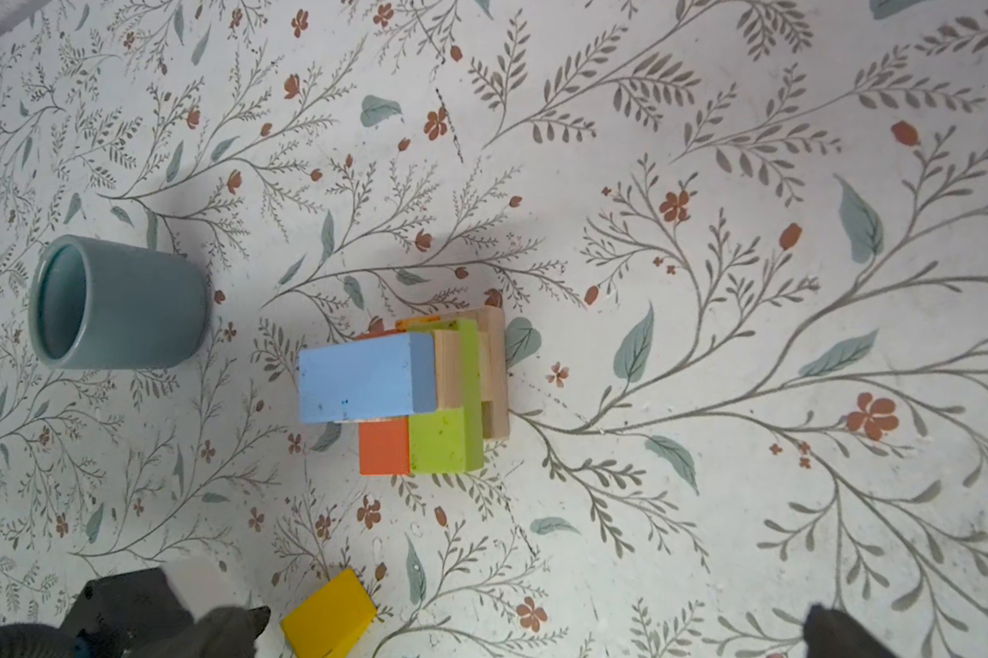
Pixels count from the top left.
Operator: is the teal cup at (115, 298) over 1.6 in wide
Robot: yep
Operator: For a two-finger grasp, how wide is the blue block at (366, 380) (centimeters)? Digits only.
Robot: 2.9
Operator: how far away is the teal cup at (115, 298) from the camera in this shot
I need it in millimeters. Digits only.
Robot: 341
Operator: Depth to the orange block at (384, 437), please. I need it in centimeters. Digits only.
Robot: 25.6
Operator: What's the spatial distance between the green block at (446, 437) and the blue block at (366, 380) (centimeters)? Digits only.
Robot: 4.1
